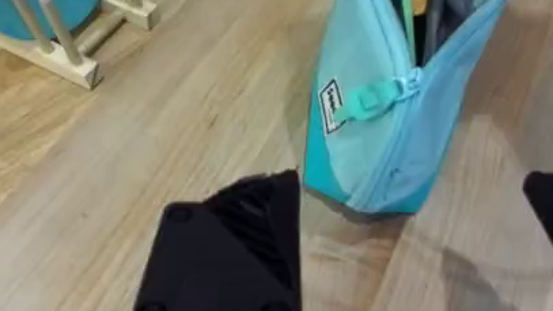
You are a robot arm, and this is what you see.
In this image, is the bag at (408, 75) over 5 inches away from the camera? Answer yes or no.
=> Yes.
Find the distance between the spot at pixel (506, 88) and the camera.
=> 14.2 inches.
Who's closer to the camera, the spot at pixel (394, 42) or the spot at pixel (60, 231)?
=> The spot at pixel (394, 42).
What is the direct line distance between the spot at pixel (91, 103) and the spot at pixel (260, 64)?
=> 4.8 inches.
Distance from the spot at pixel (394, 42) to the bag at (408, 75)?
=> 0.8 inches.
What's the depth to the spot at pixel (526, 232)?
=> 11.9 inches.
